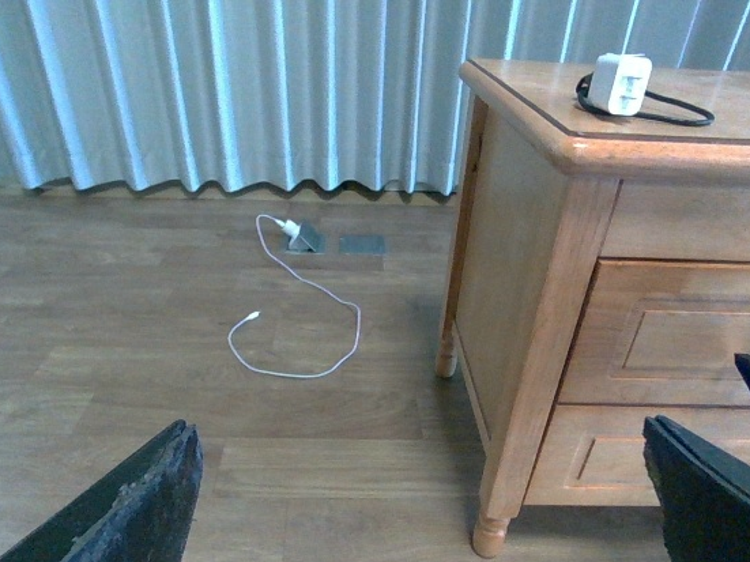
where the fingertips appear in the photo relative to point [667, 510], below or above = above
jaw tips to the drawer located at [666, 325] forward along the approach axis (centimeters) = 32.8
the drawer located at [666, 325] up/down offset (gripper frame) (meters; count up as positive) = -0.160
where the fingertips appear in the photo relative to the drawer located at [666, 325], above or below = below
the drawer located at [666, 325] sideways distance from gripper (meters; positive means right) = 0.254
